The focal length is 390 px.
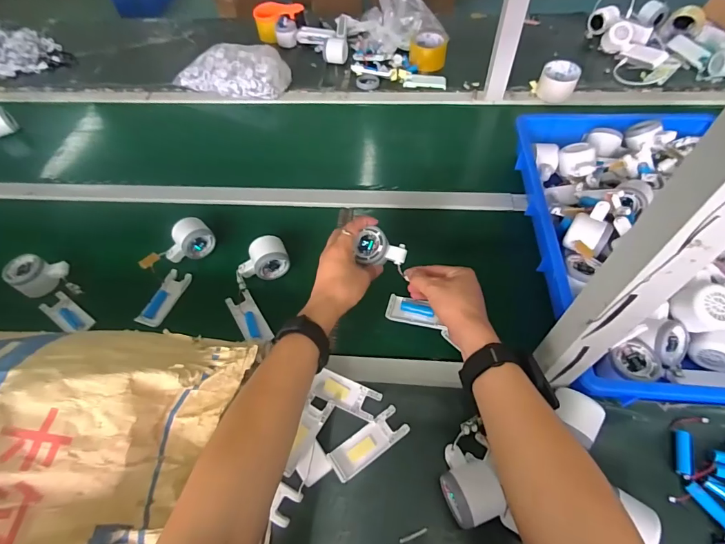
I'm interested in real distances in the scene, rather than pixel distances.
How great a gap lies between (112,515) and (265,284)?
1.313 ft

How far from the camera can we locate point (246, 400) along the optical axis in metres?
0.35

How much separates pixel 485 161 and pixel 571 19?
1.972 ft

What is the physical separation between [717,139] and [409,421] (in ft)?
1.39

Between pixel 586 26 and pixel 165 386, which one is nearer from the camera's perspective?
pixel 165 386

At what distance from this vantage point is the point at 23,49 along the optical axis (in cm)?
120.7

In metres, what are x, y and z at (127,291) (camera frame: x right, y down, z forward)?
(-0.488, 0.041, 0.809)

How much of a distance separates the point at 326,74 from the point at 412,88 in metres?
0.25

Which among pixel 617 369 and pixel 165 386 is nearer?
pixel 165 386

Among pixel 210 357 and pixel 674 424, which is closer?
pixel 210 357

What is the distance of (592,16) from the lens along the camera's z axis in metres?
1.12

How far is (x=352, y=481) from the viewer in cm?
48.6

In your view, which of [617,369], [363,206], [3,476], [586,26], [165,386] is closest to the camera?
[3,476]

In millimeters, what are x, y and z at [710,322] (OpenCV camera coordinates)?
(430, 63, 483)

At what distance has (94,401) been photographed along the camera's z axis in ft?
1.25

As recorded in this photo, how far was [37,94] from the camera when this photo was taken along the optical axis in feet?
3.59

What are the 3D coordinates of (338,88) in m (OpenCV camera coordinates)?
(-0.063, -0.476, 1.017)

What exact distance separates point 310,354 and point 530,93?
0.90 m

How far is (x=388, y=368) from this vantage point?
0.56 metres

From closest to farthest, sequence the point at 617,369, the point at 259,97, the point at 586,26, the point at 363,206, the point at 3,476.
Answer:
the point at 3,476 → the point at 617,369 → the point at 363,206 → the point at 259,97 → the point at 586,26

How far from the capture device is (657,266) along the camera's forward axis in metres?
0.29

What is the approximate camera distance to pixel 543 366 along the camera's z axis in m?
0.47

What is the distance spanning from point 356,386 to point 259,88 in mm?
785
